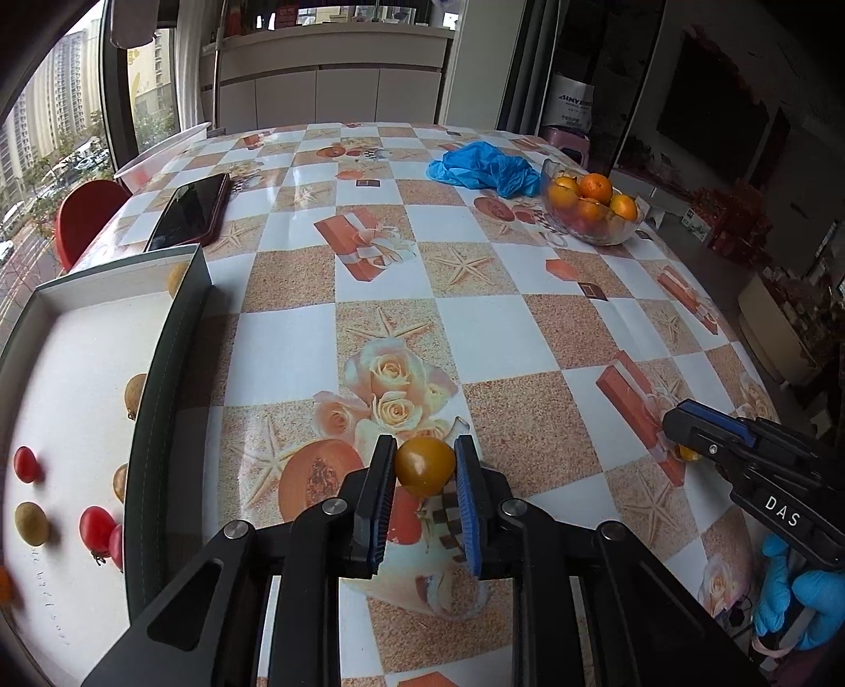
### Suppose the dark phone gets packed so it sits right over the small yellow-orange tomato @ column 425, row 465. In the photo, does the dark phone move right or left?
right

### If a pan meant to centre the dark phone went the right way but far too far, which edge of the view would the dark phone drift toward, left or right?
right

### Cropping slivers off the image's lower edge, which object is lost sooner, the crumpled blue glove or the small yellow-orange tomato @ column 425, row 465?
the small yellow-orange tomato

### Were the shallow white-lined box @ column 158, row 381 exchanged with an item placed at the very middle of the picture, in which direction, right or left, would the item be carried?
left

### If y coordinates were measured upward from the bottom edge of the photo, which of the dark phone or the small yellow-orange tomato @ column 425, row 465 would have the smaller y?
the small yellow-orange tomato

